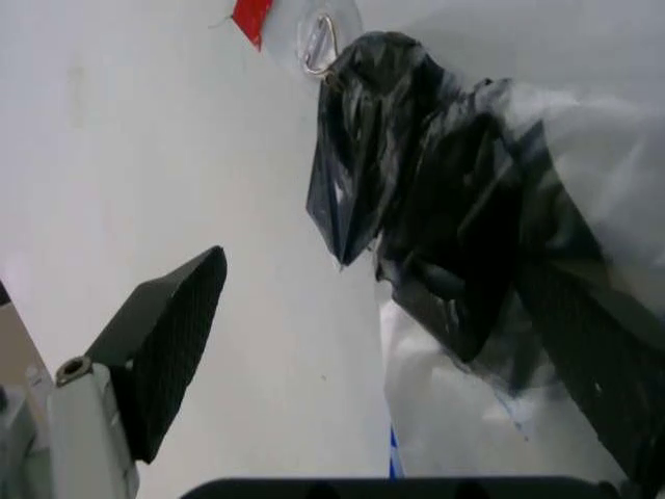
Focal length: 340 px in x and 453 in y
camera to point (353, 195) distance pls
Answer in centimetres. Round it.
13 centimetres

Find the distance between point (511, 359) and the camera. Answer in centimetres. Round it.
12 centimetres

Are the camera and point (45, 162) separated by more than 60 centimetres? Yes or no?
No

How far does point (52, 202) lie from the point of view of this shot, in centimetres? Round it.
41 centimetres

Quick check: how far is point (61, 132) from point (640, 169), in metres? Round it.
0.47 metres

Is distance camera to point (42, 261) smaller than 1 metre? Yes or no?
Yes

